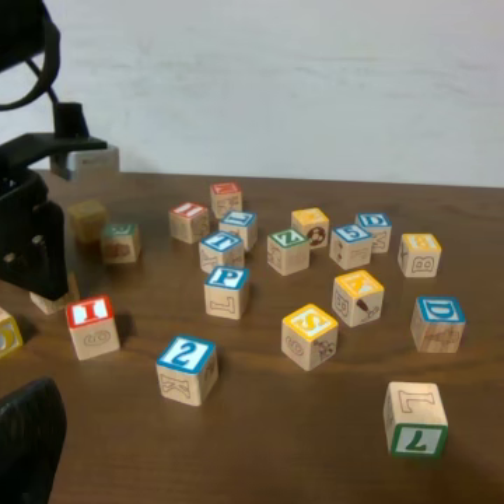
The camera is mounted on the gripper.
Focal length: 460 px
### Would a leftward swipe starting at the green-lettered cube at pixel (x=413, y=406), as seen by the camera, head toward the yellow-topped cube at pixel (x=308, y=326)? Format: JSON
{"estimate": "yes"}

### If a spotlight sweeping sideways lit the green-edged block at pixel (x=420, y=438) first and then the yellow-topped cube at pixel (x=308, y=326), which way was it moving, left or right? Format: JSON
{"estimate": "left"}

